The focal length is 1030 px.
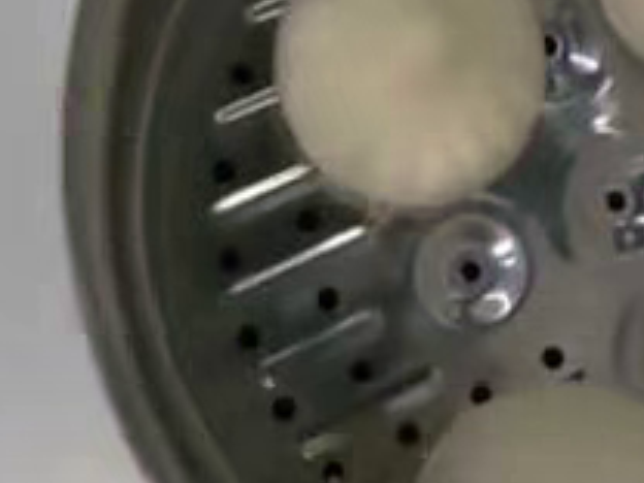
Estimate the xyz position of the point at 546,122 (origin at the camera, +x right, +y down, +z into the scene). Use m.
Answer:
(0.069, -0.036, 0.309)

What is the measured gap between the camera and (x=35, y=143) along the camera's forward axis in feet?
1.479

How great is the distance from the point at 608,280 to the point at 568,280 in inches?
0.51

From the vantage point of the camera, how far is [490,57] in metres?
0.269

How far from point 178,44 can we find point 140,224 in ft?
0.179

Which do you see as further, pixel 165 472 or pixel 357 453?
pixel 357 453

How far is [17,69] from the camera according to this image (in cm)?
45.4

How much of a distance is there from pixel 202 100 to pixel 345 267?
0.200 ft

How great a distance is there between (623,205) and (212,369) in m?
0.132

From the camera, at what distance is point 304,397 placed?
0.298 meters

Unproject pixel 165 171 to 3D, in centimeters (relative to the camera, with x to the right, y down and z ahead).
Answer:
(-4.1, -1.8, 29.5)

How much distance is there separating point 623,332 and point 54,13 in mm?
278

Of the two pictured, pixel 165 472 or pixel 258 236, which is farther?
pixel 258 236

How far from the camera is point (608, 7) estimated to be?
304 millimetres

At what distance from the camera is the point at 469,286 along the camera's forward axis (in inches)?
11.91

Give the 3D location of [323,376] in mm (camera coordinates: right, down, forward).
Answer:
(1, 39, 299)

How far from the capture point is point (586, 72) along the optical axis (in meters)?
0.311

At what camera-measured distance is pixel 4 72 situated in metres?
0.453

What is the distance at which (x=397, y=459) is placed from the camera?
0.981 feet

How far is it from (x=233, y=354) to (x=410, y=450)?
0.058 m
